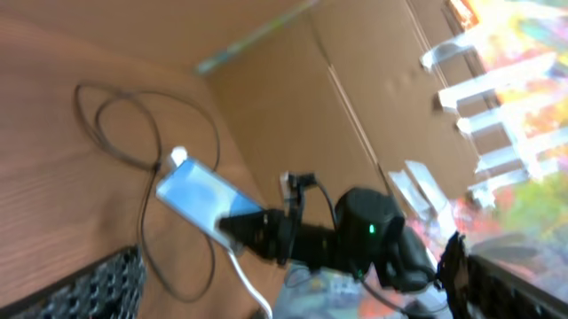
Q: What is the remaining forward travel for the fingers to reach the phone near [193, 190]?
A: 284 millimeters or so.
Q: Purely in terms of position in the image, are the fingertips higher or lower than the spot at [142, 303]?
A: In the image, the fingertips appear higher than the spot at [142, 303].
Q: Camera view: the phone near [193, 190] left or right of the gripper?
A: Hmm, left.
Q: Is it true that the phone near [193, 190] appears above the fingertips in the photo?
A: Yes.
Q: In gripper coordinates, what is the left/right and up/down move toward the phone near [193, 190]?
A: You'd move 132 millimeters to the left and 152 millimeters down.
